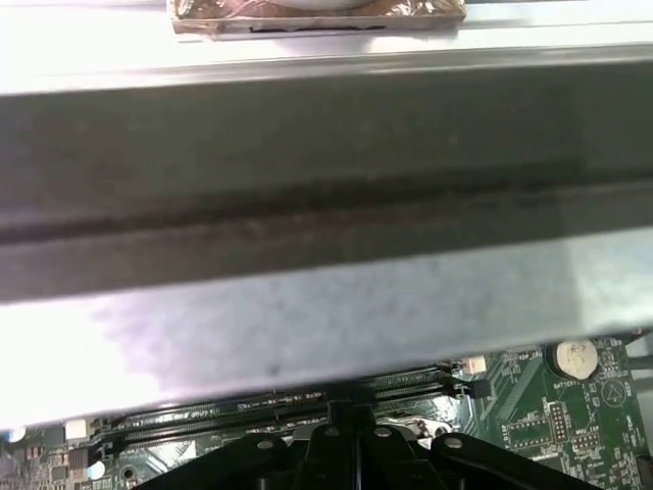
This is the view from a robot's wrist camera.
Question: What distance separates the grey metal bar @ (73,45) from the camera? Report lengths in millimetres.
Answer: Its depth is about 200 mm.

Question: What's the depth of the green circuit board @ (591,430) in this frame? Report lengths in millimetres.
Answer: That's 181 mm.

